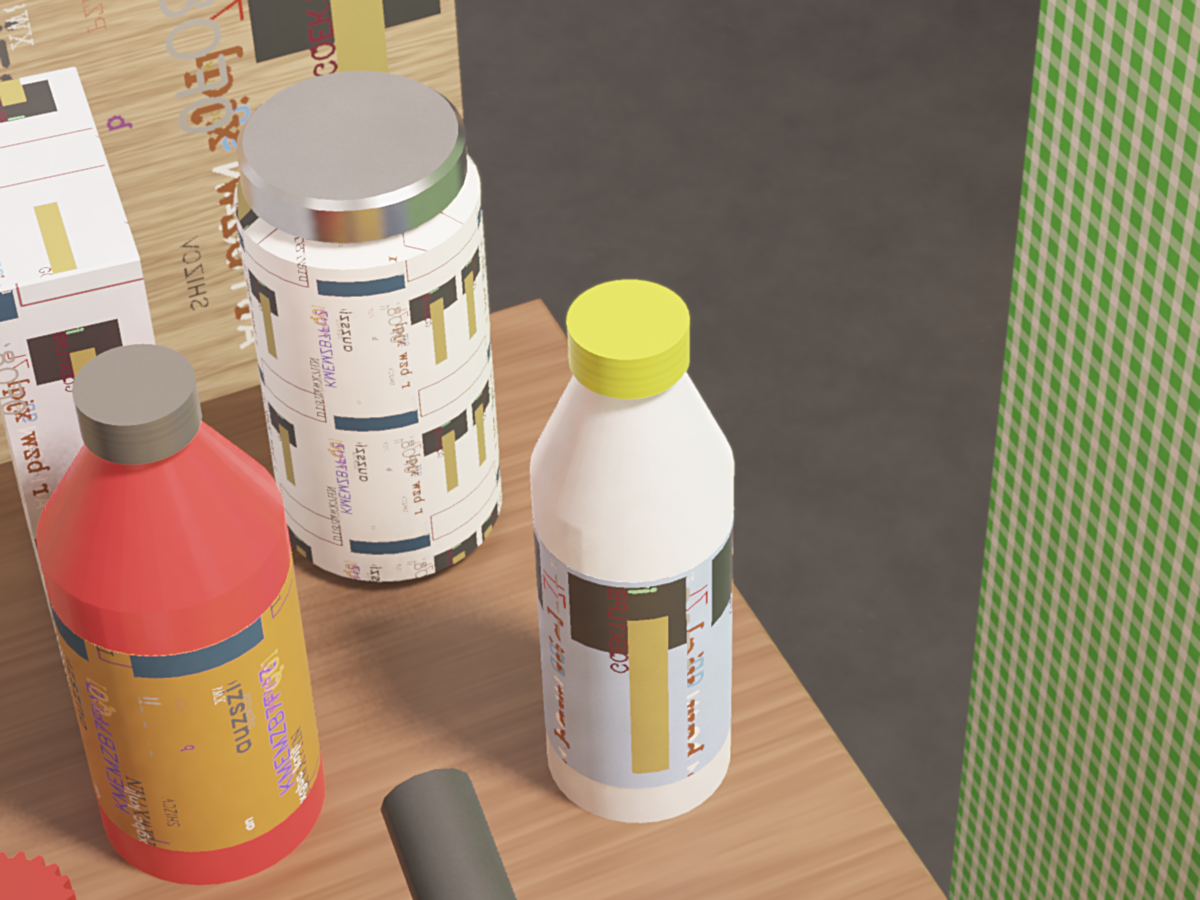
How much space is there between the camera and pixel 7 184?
0.705 meters

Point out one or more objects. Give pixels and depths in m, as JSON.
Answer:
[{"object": "jar", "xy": [371, 322], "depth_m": 0.746}]

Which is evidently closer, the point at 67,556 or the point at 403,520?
the point at 67,556

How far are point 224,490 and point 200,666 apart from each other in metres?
0.047

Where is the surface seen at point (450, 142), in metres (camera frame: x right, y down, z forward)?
(-0.041, -0.085, 0.740)

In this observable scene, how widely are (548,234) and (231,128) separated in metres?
1.129

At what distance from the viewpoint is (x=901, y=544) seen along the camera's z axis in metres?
1.814

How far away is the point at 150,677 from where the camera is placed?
683 millimetres

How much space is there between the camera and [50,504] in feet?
2.246

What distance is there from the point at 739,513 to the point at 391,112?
110.8cm

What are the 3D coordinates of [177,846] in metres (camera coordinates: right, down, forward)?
(-0.115, 0.108, 0.730)

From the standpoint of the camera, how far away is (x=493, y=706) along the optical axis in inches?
30.96

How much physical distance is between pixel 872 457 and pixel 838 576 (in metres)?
0.119

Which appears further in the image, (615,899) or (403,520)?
(403,520)

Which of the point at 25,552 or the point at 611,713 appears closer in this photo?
the point at 611,713

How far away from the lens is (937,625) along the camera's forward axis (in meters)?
1.759

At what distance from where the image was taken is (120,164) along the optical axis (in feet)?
3.060

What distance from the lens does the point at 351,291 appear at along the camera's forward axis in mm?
738
